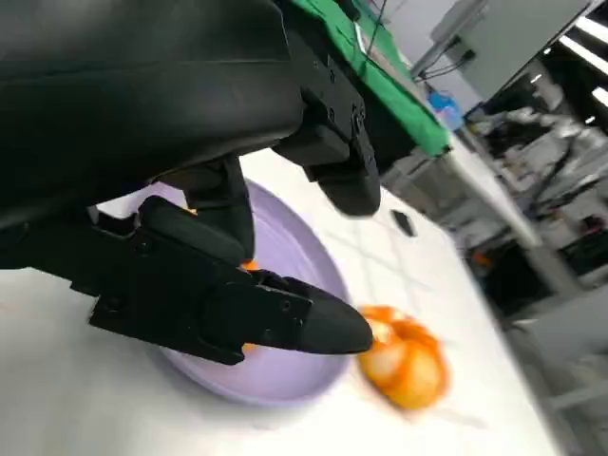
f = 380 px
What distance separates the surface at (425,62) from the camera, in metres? 1.519 m
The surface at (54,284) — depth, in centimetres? 20.5 cm
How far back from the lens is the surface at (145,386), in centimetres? 20.5 cm
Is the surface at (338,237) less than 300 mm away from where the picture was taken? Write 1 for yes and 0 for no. 0
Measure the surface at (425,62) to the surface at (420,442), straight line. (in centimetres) 152.3 cm
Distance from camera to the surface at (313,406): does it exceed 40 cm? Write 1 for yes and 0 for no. 0
